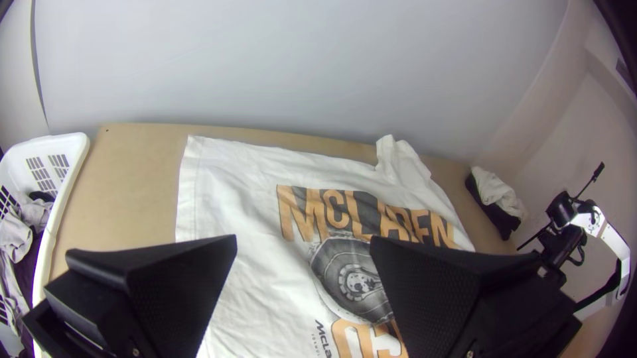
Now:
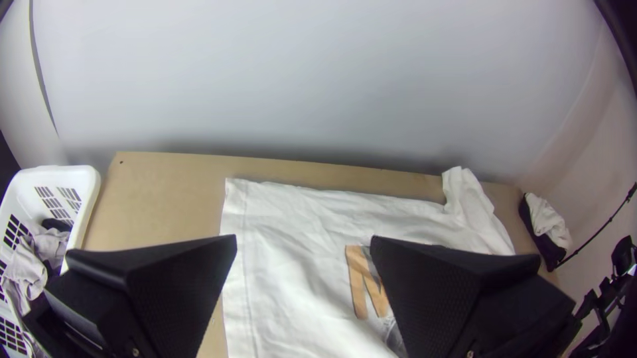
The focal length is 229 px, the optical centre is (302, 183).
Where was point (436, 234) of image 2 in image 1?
[364, 185]
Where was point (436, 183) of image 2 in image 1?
[371, 151]
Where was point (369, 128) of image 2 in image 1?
[310, 105]
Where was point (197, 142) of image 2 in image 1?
[168, 117]
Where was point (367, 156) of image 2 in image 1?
[311, 131]
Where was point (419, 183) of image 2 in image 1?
[352, 149]
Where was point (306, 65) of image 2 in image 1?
[256, 52]
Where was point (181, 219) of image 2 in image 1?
[151, 161]
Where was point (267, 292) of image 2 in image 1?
[210, 211]
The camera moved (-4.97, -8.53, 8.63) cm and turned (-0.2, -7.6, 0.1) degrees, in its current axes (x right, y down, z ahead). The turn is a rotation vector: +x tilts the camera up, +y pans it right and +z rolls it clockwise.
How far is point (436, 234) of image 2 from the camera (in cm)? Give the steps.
Match in image 1: (364, 185)
Lens distortion: too large to triangulate
Estimated depth: about 34.5 cm
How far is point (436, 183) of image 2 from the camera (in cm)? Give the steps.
Match in image 1: (371, 151)
Lens distortion: too large to triangulate
Estimated depth: about 44.0 cm
